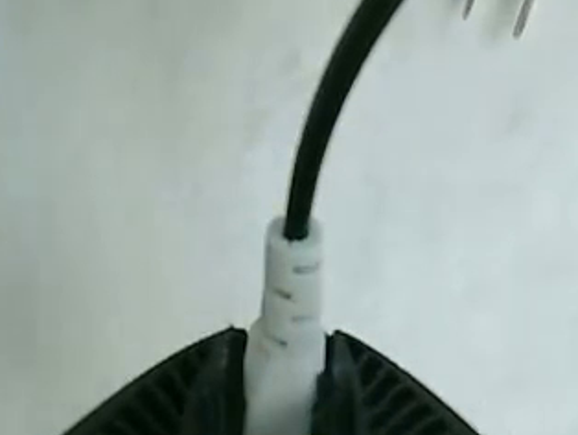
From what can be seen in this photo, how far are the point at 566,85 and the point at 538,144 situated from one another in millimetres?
15

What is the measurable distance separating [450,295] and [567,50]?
0.211ft

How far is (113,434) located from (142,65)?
11.8 centimetres

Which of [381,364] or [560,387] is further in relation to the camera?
[560,387]

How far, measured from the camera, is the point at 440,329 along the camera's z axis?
20.8cm

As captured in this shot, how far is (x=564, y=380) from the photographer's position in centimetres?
20.7

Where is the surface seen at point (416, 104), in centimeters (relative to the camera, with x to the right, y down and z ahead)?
(3.1, -2.7, 20.1)

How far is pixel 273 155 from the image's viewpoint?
205 mm

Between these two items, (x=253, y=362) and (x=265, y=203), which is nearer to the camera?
(x=253, y=362)

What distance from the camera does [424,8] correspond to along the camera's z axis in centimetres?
19.8

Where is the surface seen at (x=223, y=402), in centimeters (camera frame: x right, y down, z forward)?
(-1.0, 2.7, 12.3)

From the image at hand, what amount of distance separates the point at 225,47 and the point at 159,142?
0.03 m

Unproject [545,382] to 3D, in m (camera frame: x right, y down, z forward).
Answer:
(0.064, 0.041, 0.208)

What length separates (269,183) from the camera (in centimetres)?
20.6

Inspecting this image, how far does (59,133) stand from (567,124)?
12.3 centimetres

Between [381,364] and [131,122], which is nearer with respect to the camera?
[381,364]

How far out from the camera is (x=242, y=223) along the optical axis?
0.682ft

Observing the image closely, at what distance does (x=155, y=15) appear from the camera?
20.3 cm

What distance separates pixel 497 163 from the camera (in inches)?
7.94

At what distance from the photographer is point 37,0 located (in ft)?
0.67

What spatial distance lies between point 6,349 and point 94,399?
2.6cm
